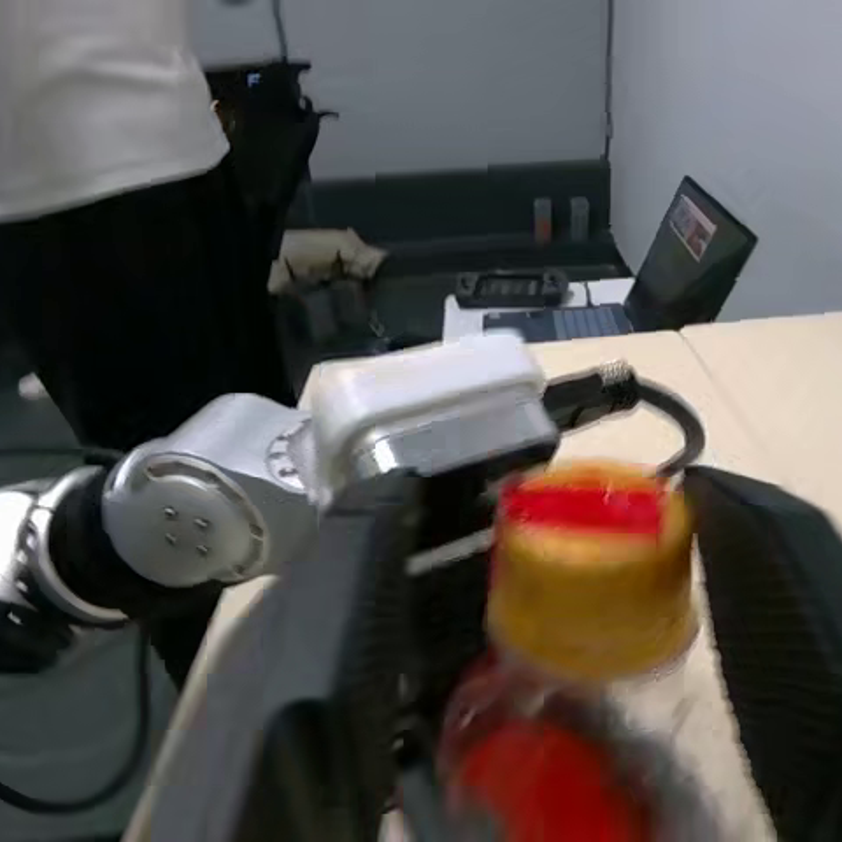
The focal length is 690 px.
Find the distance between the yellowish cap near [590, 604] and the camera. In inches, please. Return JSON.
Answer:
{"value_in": 3.8}
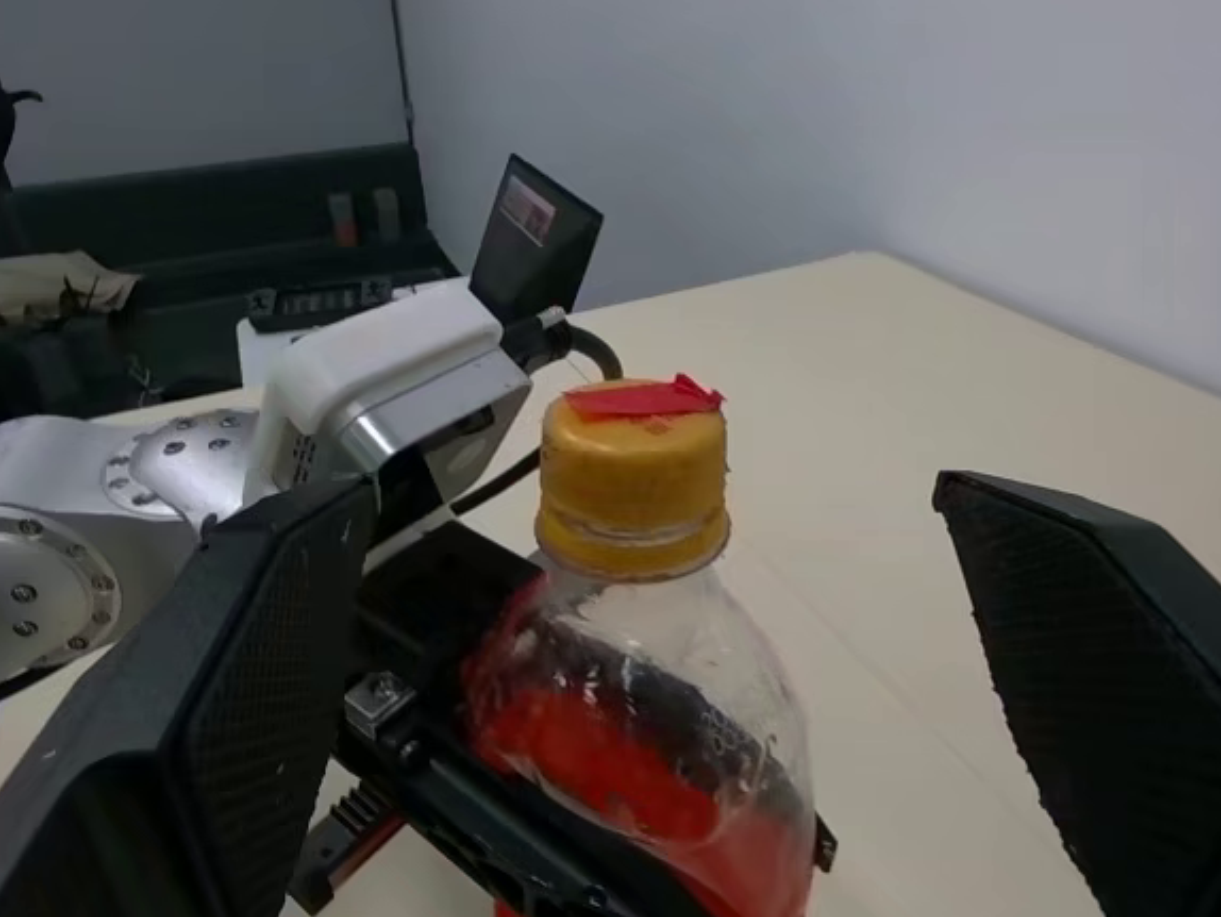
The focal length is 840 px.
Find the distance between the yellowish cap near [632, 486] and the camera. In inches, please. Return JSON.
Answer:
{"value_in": 4.4}
